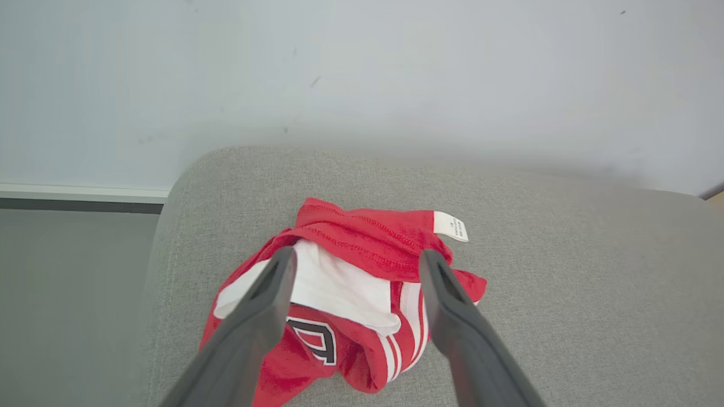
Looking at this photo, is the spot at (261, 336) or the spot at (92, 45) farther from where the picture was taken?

spot at (92, 45)

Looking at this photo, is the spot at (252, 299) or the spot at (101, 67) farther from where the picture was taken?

spot at (101, 67)

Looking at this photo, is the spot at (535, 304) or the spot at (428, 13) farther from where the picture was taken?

spot at (428, 13)

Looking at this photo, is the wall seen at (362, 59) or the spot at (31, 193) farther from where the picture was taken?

spot at (31, 193)

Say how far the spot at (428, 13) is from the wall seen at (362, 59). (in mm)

87

